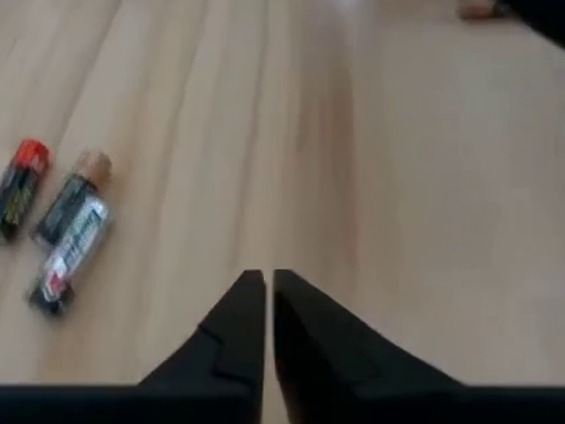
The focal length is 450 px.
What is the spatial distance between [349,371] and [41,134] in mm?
208

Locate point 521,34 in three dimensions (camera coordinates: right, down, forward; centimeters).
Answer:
(14.1, -10.6, 28.8)

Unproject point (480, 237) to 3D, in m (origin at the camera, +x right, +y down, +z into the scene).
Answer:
(0.084, 0.011, 0.205)

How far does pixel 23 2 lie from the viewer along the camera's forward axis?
0.272 metres

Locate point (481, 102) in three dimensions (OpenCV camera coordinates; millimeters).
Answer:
(104, -58, 253)

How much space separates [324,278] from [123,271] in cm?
8.2

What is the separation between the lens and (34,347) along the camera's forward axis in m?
0.158

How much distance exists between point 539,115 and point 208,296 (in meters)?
0.196

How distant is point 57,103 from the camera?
0.226 metres

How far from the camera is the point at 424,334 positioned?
0.179 meters

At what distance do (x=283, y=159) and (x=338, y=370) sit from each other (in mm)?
163

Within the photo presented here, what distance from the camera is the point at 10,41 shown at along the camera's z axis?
250 millimetres

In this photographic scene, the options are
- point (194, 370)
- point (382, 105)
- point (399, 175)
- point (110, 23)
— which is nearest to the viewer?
point (194, 370)

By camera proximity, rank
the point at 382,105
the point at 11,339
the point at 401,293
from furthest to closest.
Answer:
the point at 382,105
the point at 401,293
the point at 11,339

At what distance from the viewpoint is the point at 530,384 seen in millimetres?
173

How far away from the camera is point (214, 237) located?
19.2 cm

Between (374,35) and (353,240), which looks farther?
(374,35)

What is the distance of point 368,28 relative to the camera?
281 mm

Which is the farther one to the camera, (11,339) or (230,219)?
(230,219)

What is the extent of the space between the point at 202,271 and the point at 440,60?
185mm

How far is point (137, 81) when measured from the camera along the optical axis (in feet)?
0.787

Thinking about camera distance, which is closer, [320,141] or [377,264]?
[377,264]

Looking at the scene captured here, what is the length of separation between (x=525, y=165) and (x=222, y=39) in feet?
0.569
